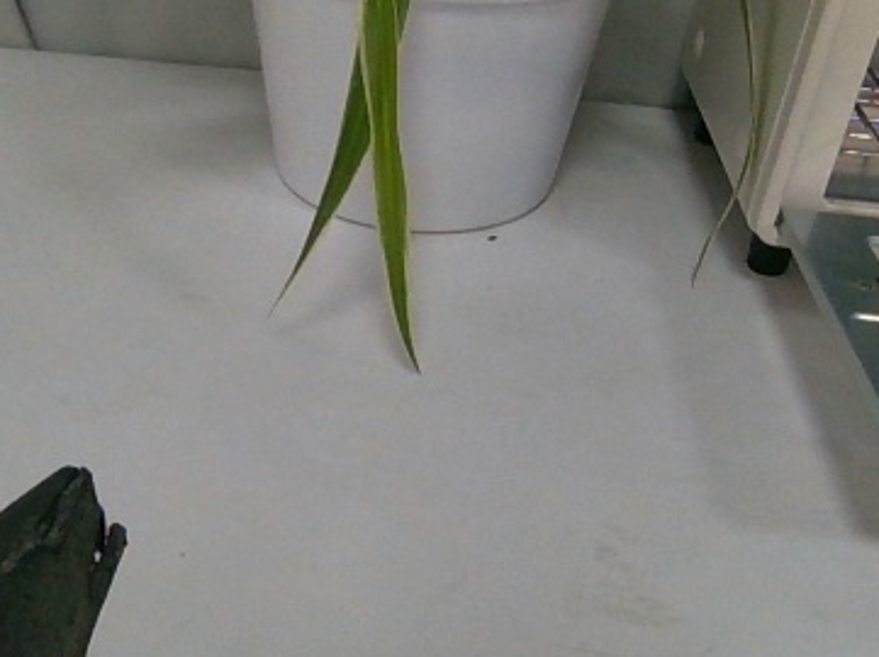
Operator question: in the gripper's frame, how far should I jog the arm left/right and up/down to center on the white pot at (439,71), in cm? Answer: You'd move 0.6 cm to the right and 3.7 cm down.
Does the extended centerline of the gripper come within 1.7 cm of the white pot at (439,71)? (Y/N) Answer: N
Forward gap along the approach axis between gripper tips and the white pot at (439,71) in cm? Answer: About 30.1 cm, forward only.
